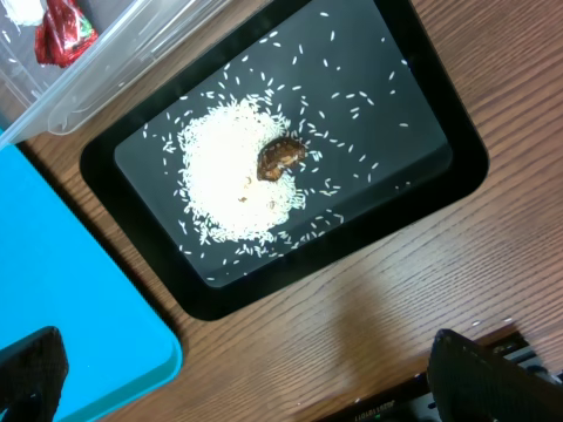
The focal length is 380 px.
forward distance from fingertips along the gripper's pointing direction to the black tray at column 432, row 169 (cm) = 22
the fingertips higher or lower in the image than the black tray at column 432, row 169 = lower
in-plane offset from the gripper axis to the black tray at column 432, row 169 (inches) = right 6, down 1
